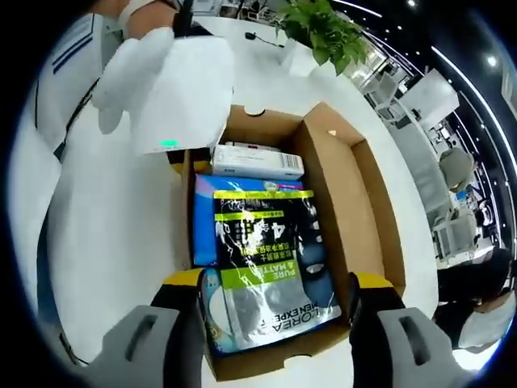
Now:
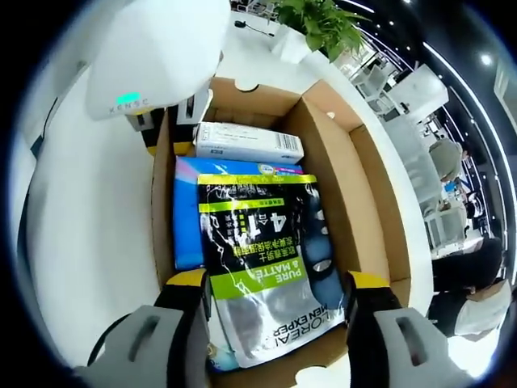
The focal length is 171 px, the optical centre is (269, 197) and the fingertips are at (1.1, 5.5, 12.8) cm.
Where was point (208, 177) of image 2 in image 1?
[222, 193]
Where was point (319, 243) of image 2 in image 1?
[313, 249]
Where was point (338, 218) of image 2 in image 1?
[332, 228]
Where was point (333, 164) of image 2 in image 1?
[328, 180]
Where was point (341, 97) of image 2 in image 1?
[341, 116]
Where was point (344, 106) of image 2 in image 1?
[344, 124]
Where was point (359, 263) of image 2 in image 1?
[347, 269]
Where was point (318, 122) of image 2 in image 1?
[317, 142]
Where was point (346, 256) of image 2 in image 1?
[338, 261]
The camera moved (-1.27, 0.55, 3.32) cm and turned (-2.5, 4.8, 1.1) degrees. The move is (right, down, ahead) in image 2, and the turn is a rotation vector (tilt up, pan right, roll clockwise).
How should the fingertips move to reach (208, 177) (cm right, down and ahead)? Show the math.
Same point in image 1: (222, 193)
Lens distortion: small
Corrected for the turn = (222, 193) rotated by (2.5, -4.8, -1.1) degrees = (206, 186)
Shift in y = 186 − 177 = 9 px, too small to triangulate
Depth by eye ≈ 13.4 cm
Right of the camera ≈ -5.0 cm
Down from the camera ≈ -1.7 cm
Offset = (right, down, depth) − fingertips = (-5.0, -1.7, 13.4) − (1.1, 5.5, 12.8) = (-6.1, -7.2, 0.6) cm
Between the fingers? no
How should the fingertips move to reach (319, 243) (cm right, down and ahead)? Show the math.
Same point in image 1: (313, 249)
Lens distortion: small
Corrected for the turn = (313, 249) rotated by (2.5, -4.8, -1.1) degrees = (298, 239)
Shift in x = 298 − 319 = -21 px
Pixels from centre = 298 − 269 = 29 px
Depth = (focal length × move right − pixels from centre × move ahead) ÷ shift = (171 × (-1.27) − 29 × 3.32) ÷ (-21) = (-217.17 − 96.28) ÷ (-21) = -313.45 ÷ (-21) = 14.9 cm
Right of the camera ≈ 4.7 cm
Down from the camera ≈ 4.3 cm
Offset = (right, down, depth) − fingertips = (4.7, 4.3, 14.9) − (1.1, 5.5, 12.8) = (3.6, -1.2, 2.1) cm
Between the fingers? no
